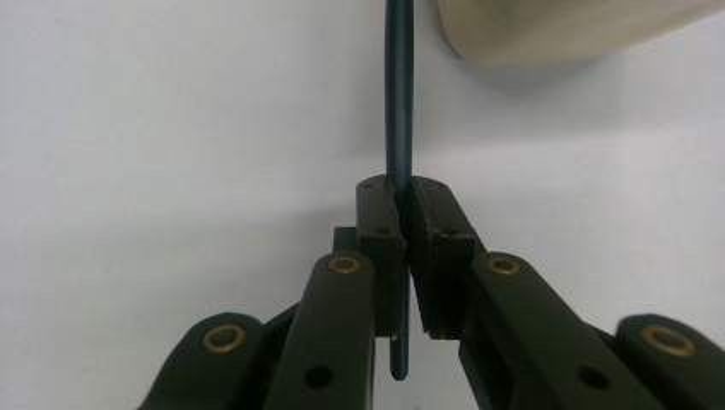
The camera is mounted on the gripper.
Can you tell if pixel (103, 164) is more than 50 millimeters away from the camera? yes
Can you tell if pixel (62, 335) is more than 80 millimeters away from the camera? yes
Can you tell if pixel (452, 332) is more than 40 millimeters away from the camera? yes
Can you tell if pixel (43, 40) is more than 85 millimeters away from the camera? yes
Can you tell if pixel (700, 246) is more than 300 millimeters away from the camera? no
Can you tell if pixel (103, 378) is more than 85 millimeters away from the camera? yes
